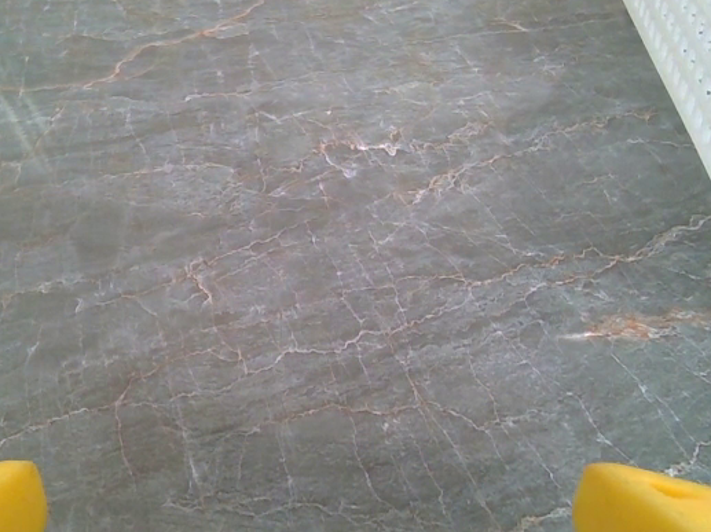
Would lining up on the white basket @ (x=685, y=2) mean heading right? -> Yes.
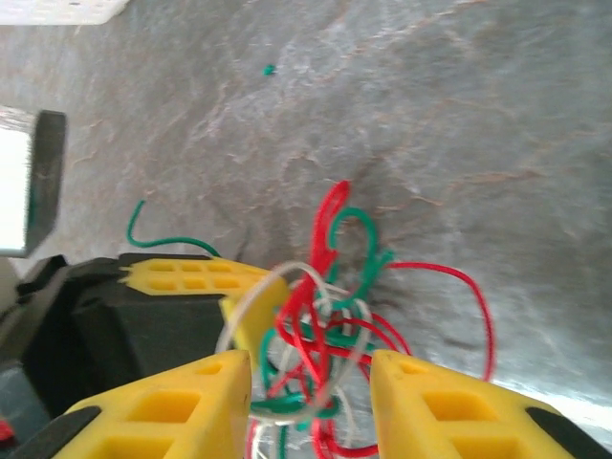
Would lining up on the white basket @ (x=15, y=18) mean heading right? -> No.
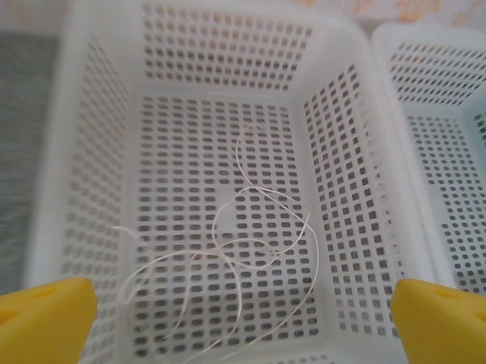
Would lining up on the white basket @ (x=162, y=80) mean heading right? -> No.
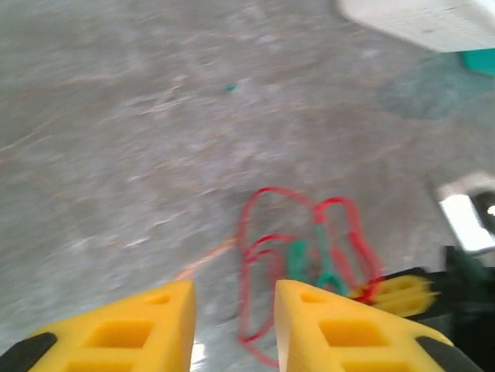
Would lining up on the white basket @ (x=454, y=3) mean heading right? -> Yes.
